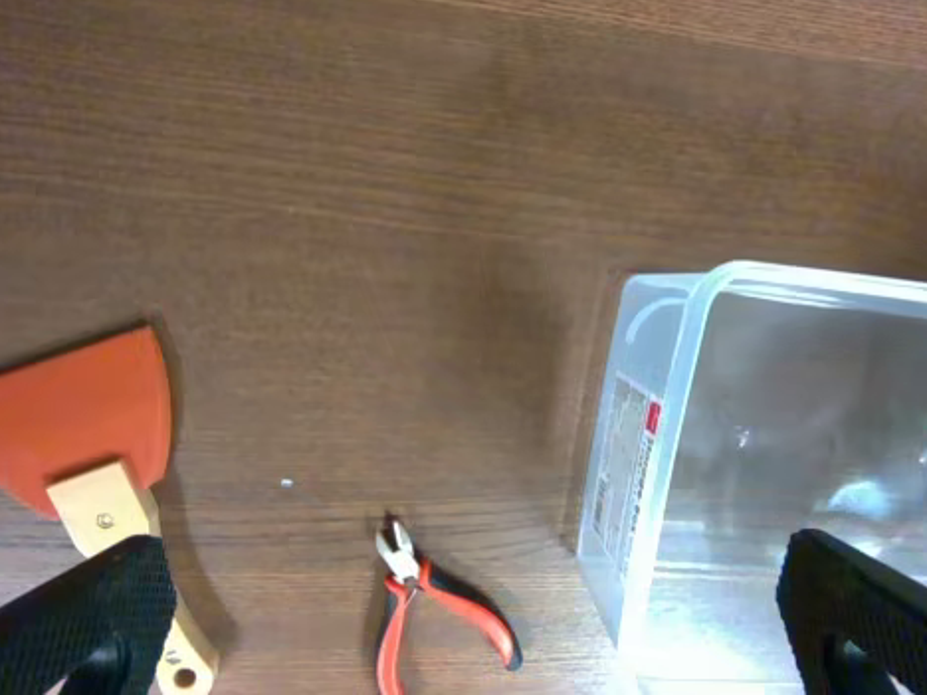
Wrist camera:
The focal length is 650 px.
Which way to the orange scraper from the tool tip, left or right? Use a full sentence.
=> For alignment with the orange scraper, the direction of travel is left.
Is the orange scraper beyond where the jaws end up after a 7 cm advance along their pointing direction? (Y/N)
=> Y
